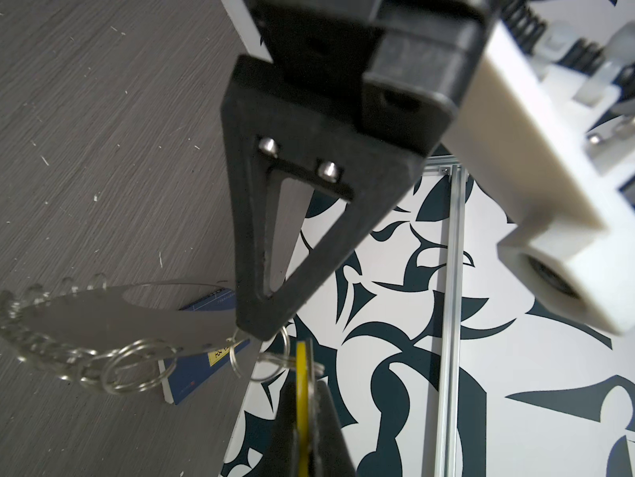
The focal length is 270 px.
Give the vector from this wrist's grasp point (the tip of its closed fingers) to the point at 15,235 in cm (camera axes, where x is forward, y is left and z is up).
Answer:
(16.6, 30.6, 5.5)

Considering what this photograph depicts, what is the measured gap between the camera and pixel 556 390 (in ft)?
1.487

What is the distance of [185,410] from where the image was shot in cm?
45.6

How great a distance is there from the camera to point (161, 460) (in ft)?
1.370

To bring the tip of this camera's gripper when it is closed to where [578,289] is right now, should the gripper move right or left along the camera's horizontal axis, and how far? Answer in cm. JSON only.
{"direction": "right", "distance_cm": 7.9}

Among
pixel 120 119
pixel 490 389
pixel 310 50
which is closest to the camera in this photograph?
pixel 310 50

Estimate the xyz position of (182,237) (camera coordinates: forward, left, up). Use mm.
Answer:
(433, 226, 2)

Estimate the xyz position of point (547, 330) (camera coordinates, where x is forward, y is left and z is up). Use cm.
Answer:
(49.6, -41.0, -15.4)

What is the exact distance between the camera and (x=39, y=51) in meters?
0.271

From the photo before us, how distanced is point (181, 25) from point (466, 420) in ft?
2.552

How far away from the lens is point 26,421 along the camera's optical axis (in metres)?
0.272

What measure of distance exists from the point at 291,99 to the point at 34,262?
1.180ft

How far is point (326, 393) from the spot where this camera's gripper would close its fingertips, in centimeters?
1.5

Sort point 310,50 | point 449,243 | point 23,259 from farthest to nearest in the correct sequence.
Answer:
point 449,243 → point 23,259 → point 310,50

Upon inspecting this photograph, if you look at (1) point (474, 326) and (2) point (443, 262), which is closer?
(1) point (474, 326)

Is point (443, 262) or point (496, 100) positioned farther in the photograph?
point (443, 262)

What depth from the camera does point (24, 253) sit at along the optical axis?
266 mm

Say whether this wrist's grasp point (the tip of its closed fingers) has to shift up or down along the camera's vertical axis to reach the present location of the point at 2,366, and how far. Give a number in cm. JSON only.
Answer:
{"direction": "down", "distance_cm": 7.0}

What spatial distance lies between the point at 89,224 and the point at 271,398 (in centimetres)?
49.5

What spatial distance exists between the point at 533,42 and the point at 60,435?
0.510 metres

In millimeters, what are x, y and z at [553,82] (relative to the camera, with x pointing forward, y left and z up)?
(87, -73, 45)

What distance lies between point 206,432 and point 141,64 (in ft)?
1.952

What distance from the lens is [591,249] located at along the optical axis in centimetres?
7.4

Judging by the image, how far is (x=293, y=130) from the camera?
0.273ft

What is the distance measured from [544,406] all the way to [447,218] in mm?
378

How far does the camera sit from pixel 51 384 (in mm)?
290

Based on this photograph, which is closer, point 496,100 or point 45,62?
point 496,100
